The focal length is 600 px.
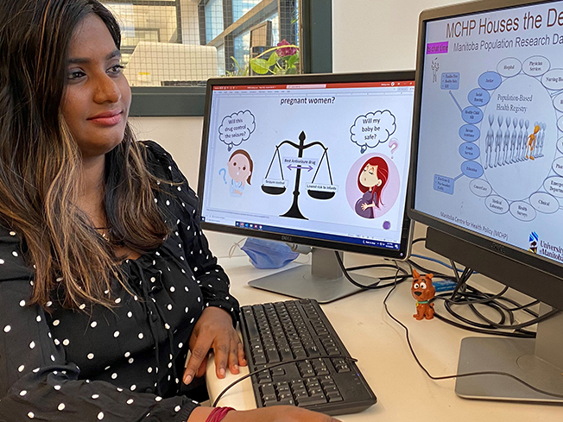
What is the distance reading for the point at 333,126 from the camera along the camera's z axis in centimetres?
126

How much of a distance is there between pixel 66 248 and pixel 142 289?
16 centimetres

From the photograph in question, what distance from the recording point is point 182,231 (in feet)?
4.27

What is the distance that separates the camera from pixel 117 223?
3.66ft

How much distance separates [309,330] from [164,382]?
274 mm

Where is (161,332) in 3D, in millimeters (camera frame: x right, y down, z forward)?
(-204, 208, 1038)

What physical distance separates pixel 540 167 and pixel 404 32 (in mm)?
1022

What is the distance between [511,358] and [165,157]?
0.85 meters

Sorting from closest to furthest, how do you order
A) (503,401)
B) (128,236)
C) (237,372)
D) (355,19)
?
(503,401) < (237,372) < (128,236) < (355,19)

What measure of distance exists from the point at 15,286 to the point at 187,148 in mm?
890

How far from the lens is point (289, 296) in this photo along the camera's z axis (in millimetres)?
1279

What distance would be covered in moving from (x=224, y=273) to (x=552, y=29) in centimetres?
84

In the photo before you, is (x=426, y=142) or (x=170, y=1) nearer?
(x=426, y=142)

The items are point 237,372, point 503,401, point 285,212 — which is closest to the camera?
point 503,401

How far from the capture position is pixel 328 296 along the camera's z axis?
1254 millimetres

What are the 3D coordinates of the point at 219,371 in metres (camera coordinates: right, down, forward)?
(-0.10, 0.25, 0.94)

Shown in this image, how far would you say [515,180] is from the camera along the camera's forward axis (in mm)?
796

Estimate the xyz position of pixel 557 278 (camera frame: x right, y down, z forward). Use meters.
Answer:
(0.35, 0.09, 0.74)

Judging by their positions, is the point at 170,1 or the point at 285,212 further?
the point at 170,1

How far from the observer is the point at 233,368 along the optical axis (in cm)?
95

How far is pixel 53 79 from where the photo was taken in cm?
99

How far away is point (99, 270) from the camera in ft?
3.25

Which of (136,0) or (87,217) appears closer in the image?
(87,217)
